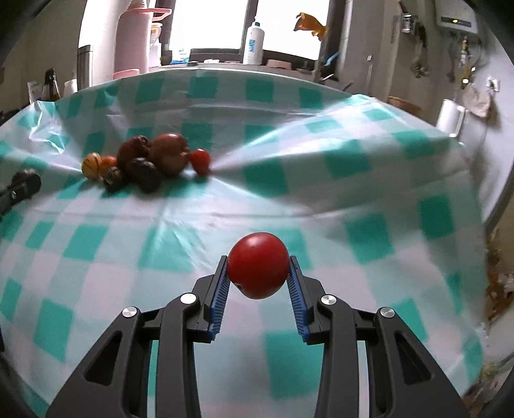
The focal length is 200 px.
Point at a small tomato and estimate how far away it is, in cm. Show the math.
Pixel: (201, 161)
Edges: (192, 166), (211, 157)
Apparent size = sqrt((211 - 192)**2 + (166 - 157)**2) = 21 px
Actual size ~ 3.2 cm
Depth = focal length * actual size / apparent size = 200 * 3.2 / 21 = 30.5 cm
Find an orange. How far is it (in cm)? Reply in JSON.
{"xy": [108, 162], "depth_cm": 24.8}
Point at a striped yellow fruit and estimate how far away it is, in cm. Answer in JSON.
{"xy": [92, 165], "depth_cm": 23.8}
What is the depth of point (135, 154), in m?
0.252
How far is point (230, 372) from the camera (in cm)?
10.4
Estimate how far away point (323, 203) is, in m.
0.243
